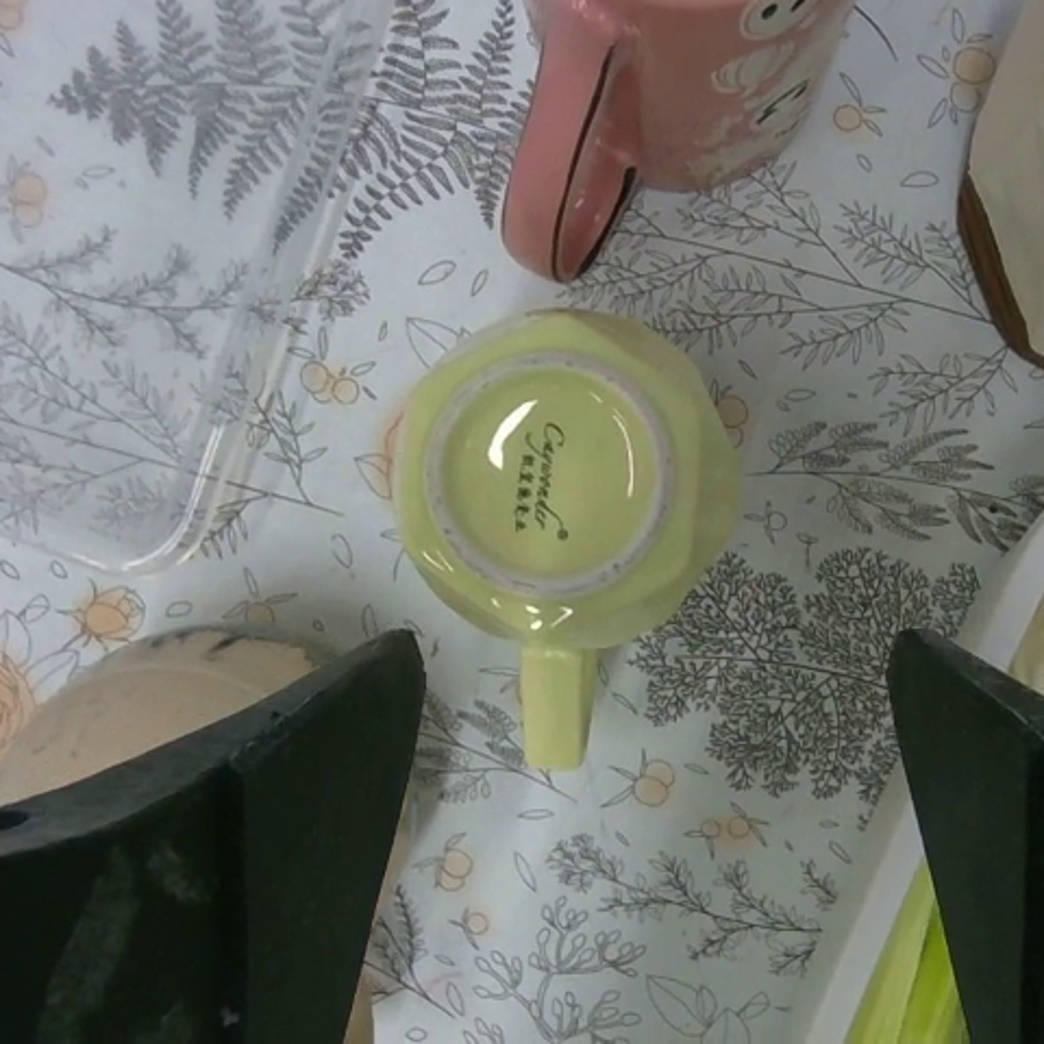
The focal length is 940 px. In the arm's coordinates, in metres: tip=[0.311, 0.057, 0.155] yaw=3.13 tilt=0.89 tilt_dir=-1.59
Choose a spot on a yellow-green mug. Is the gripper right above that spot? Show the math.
Yellow-green mug: pixel (564, 455)
Going straight down, the gripper lands at: (655, 624)
Offset right in the picture: about -0.017 m
Offset up in the picture: about 0.034 m
Picture right, in the arm's axes = (cos(yaw), sin(yaw)) = (cos(3.13), sin(3.13)) = (-1.000, 0.012)
Picture up, in the arm's axes = (-sin(yaw), cos(yaw)) = (-0.012, -1.000)
Move = offset right * picture right + offset up * picture up = -0.017 * (-1.000, 0.012) + 0.034 * (-0.012, -1.000) = (0.017, -0.034) m
Target = tip + move = (0.311, 0.057) + (0.017, -0.034) = (0.328, 0.023) m
Distance to move = sqrt(0.017^2 + (-0.034)^2) = 0.038 m
Lined up (within 0.02 m)? 0.038 >= 0.02, so no
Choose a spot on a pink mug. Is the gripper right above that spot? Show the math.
Pink mug: pixel (679, 81)
Going straight down, the gripper lands at: (655, 624)
Offset right in the picture: about 0.007 m
Offset up in the picture: about 0.120 m
Picture right, in the arm's axes = (cos(yaw), sin(yaw)) = (cos(3.13), sin(3.13)) = (-1.000, 0.012)
Picture up, in the arm's axes = (-sin(yaw), cos(yaw)) = (-0.012, -1.000)
Move = offset right * picture right + offset up * picture up = 0.007 * (-1.000, 0.012) + 0.120 * (-0.012, -1.000) = (-0.008, -0.120) m
Target = tip + move = (0.311, 0.057) + (-0.008, -0.120) = (0.303, -0.063) m
Distance to move = sqrt((-0.008)^2 + (-0.120)^2) = 0.120 m
Lined up (within 0.02 m)? 0.120 >= 0.02, so no
